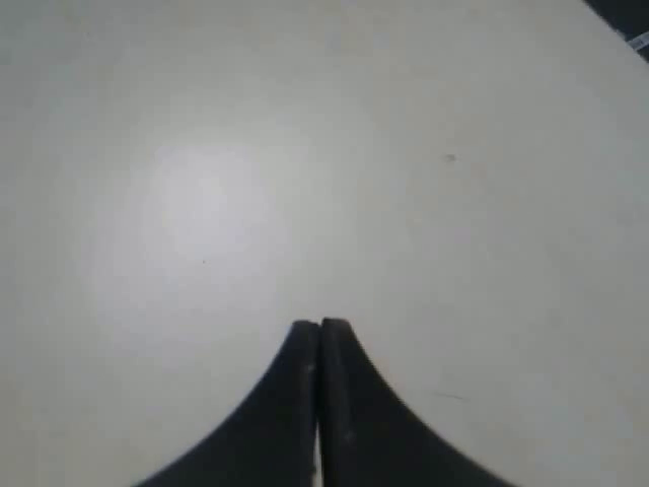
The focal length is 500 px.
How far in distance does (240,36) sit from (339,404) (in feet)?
1.45

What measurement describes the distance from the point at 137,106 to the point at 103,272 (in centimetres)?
15.3

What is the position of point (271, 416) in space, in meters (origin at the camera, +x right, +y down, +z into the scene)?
(-0.008, 0.029, 0.076)

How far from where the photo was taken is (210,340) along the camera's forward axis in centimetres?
33.9

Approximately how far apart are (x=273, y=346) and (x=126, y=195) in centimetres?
16.9

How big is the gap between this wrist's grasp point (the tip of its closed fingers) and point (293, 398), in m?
0.04

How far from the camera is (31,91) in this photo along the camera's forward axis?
44.7 centimetres

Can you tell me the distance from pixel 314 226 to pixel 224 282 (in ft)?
0.25

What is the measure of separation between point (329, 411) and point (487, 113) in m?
0.37

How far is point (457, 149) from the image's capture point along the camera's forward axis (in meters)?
0.40

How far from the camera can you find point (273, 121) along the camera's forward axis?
419 mm

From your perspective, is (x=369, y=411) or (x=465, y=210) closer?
(x=369, y=411)

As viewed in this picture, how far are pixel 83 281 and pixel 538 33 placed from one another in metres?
0.43

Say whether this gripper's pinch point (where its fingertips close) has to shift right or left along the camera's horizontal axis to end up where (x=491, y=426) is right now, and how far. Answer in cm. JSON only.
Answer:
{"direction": "right", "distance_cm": 10.5}

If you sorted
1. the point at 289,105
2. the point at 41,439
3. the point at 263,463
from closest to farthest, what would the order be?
the point at 263,463 → the point at 41,439 → the point at 289,105

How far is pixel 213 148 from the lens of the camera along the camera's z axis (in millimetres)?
409

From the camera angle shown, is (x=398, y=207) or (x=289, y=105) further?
(x=289, y=105)

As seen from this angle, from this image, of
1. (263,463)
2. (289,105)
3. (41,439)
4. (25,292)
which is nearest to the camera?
(263,463)

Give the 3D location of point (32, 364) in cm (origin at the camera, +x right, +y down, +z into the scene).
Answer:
(-19.4, 9.5, 33.8)

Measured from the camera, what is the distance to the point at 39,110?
17.21 inches

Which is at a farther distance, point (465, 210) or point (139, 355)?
point (465, 210)

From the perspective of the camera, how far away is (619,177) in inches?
15.12

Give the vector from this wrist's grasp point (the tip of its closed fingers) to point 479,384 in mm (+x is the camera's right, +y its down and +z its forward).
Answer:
(101, 71, 202)

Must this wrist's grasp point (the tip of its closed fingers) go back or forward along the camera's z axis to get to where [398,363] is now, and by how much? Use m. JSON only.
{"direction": "forward", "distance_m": 0.208}

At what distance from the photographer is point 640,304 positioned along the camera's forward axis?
34.2 centimetres

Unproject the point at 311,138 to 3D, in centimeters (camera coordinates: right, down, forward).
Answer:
(-0.9, -6.9, 41.0)

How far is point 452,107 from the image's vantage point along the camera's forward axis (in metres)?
0.42
